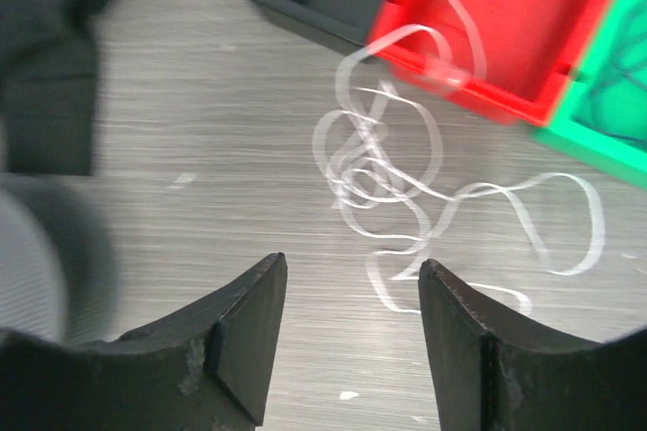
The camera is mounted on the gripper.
Q1. What is the projected distance from the fingertips to the grey perforated spool at 22,278 along the approach direction in cm? No need to be exact.
A1. about 8 cm

Q2. Quick one: is the grey perforated spool at 22,278 leftward of the tool tip? Yes or no?
A2. yes

